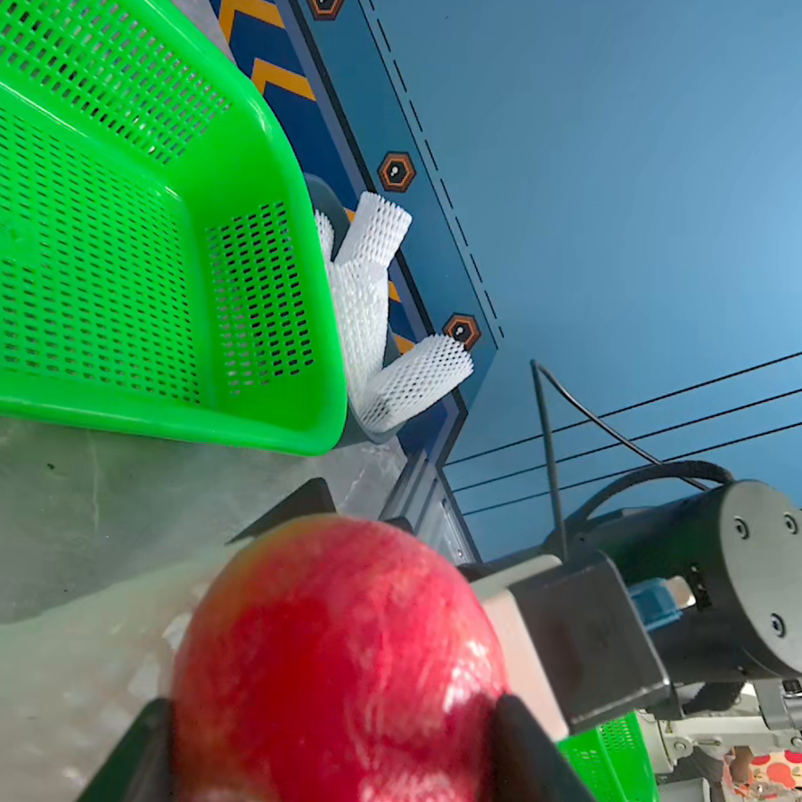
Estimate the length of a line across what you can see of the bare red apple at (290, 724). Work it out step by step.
True size ≈ 4.7 cm
Opposite edges: (175, 724), (489, 724)
Apparent size = 489 - 175 = 314 px
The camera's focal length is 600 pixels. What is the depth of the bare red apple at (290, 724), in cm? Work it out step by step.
Distance from the camera = focal length · true size / apparent size = 600 · 4.7 / 314 = 9.0 cm
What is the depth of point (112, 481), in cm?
34.8
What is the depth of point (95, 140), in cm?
41.6
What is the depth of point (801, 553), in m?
0.21
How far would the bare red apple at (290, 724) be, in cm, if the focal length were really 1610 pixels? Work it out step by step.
Distance from the camera = focal length · true size / apparent size = 1610 · 4.7 / 314 = 24.1 cm
